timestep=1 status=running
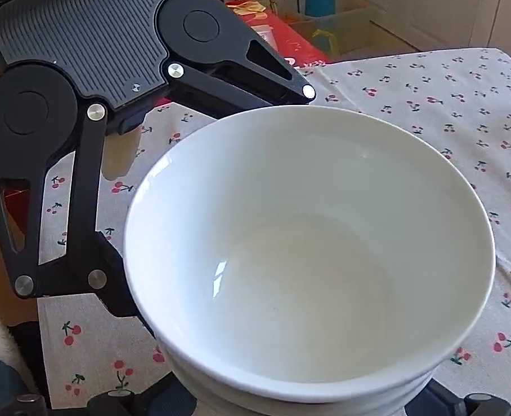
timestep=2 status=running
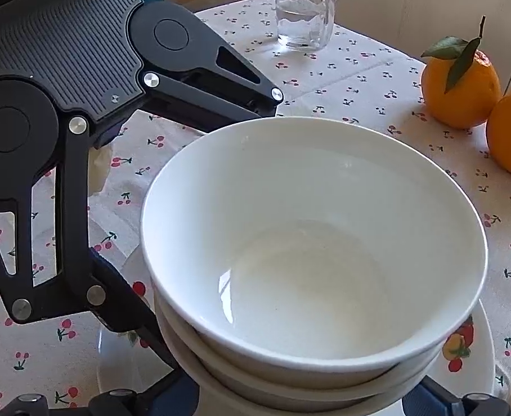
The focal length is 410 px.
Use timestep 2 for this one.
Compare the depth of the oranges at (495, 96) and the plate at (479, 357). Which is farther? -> oranges
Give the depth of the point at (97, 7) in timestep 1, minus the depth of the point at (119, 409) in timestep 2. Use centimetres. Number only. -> 7.2
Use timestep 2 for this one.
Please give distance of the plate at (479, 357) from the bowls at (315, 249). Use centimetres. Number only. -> 10.1
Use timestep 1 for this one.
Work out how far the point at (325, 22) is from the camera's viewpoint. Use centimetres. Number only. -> 156.7
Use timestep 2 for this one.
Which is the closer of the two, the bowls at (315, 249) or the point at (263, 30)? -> bowls at (315, 249)
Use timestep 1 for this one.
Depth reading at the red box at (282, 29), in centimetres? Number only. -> 59.0
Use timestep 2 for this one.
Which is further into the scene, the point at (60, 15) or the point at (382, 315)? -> point at (60, 15)
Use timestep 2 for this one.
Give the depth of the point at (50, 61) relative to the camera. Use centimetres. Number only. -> 14.6
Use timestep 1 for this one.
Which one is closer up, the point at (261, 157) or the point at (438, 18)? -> point at (261, 157)
